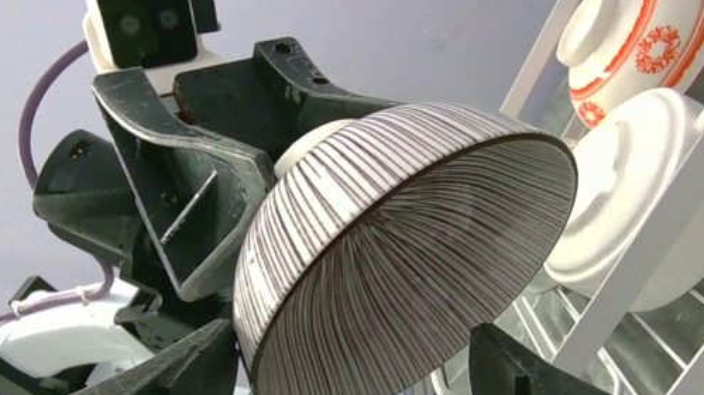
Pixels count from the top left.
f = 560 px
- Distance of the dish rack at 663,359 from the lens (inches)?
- 12.4 inches.
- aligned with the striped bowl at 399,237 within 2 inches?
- Yes.
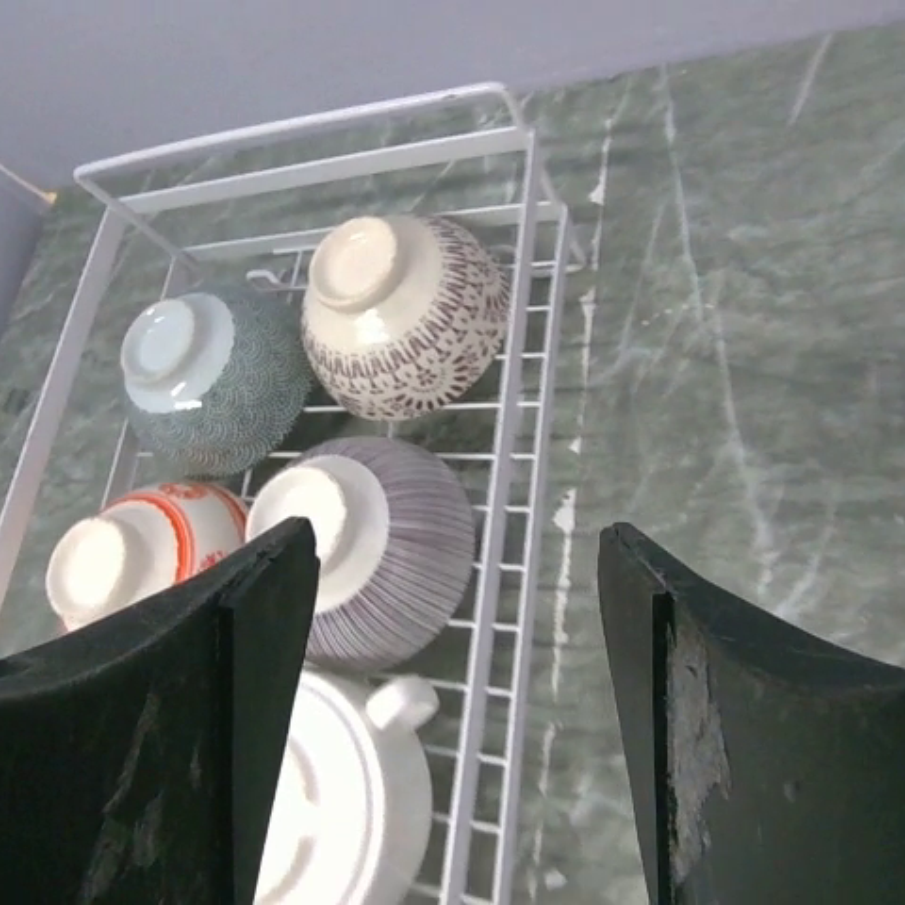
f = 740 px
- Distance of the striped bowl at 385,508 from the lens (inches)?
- 12.2 inches.
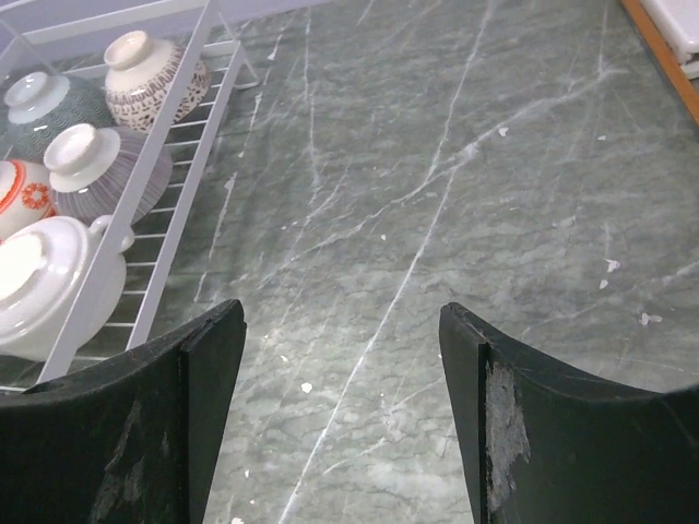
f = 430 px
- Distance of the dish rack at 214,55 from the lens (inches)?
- 18.6 inches.
